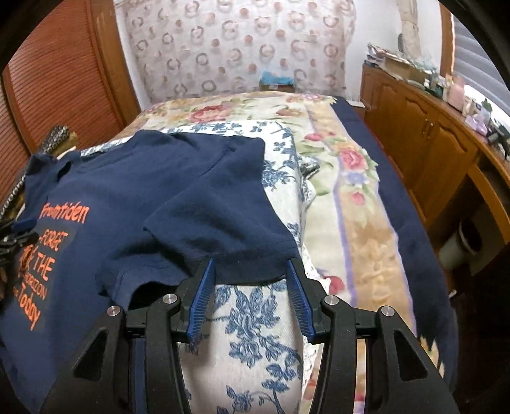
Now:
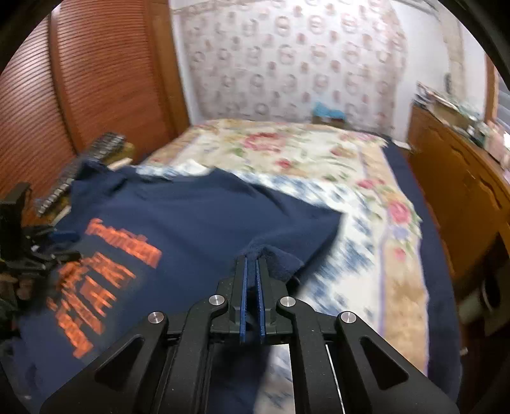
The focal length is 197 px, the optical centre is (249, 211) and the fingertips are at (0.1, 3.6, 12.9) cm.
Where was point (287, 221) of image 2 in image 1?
[198, 154]
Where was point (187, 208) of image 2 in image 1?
[115, 168]
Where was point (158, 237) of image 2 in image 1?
[90, 198]
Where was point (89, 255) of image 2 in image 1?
[41, 235]
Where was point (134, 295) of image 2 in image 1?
[67, 250]
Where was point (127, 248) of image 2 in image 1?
[66, 216]
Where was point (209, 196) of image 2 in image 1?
[134, 153]
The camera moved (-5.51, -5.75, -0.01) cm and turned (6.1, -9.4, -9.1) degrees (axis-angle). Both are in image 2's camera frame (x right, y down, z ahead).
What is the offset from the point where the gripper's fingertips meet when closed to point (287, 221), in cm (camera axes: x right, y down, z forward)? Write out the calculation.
Match in image 1: (198, 154)
Lens distortion: small
With the camera's turn undone = (198, 154) rotated by (-6.1, 9.4, 9.1) degrees = (240, 173)
Parallax in y = 173 - 221 = -48 px
Pixels from centre = 173 - 211 = -38 px
Depth = (focal length * move down - pixels from centre * move ahead) / parallax = (197 * (-5.75) - (-38) * (-0.01)) / (-48) = (-1132.75 - 0.38) / (-48) = -1133.13 / (-48) = 23.6 cm
Right of the camera = (x - centre x) * depth / focal length = (287 - 249) * 23.6 / 197 = 4.6 cm
Down from the camera = (y - centre y) * depth / focal length = (221 - 211) * 23.6 / 197 = 1.2 cm
From the fingertips = (right, down, depth) - fingertips = (4.6, 1.2, 23.6) - (0.1, 3.6, 12.9) = (4.5, -2.4, 10.7) cm
If I closed now, would that point be between the fingertips? no
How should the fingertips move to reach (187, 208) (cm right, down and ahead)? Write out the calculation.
Match in image 1: (115, 168)
Lens distortion: too large to triangulate
Depth by eye ~ 25.9 cm
Right of the camera ~ -8.4 cm
Down from the camera ~ -0.4 cm
From the fingertips = (right, down, depth) - fingertips = (-8.4, -0.4, 25.9) - (0.1, 3.6, 12.9) = (-8.5, -4.0, 13.0) cm
If I closed now, would that point be between the fingertips? no
